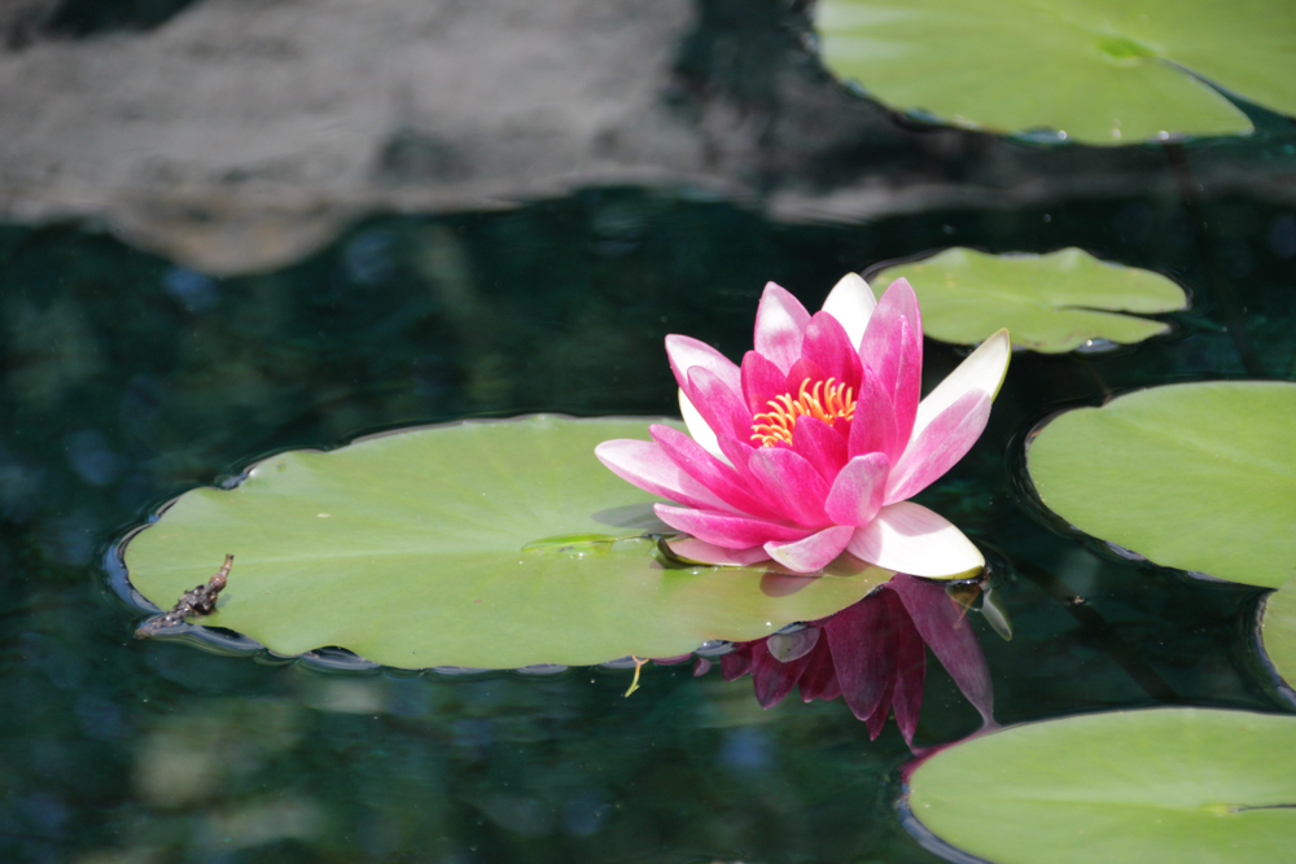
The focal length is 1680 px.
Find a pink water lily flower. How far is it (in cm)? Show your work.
Location: (817, 437)
Endpoints: (618, 476), (992, 398)
Size in pixels = sqrt((992 - 618)**2 + (476 - 398)**2) = 382 px
True size ~ 10.7 cm
Distance = focal length * true size / size in pixels = 1680 * 10.7 / 382 = 47.1 cm
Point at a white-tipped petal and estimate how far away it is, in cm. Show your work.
Location: (915, 543)
Endpoints: (856, 530), (984, 558)
Size in pixels = sqrt((984 - 856)**2 + (558 - 530)**2) = 131 px
True size ~ 3.7 cm
Distance = focal length * true size / size in pixels = 1680 * 3.7 / 131 = 47.5 cm
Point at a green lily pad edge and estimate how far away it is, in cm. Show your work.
Location: (463, 555)
Endpoints: (131, 534), (883, 580)
Size in pixels = sqrt((883 - 131)**2 + (580 - 534)**2) = 753 px
True size ~ 21.4 cm
Distance = focal length * true size / size in pixels = 1680 * 21.4 / 753 = 47.7 cm
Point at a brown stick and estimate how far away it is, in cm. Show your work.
Location: (189, 602)
Endpoints: (135, 637), (233, 565)
Size in pixels = sqrt((233 - 135)**2 + (637 - 565)**2) = 122 px
True size ~ 3.4 cm
Distance = focal length * true size / size in pixels = 1680 * 3.4 / 122 = 46.8 cm
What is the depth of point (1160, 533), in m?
0.48
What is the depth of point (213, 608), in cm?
46.3
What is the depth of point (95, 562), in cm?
50.0
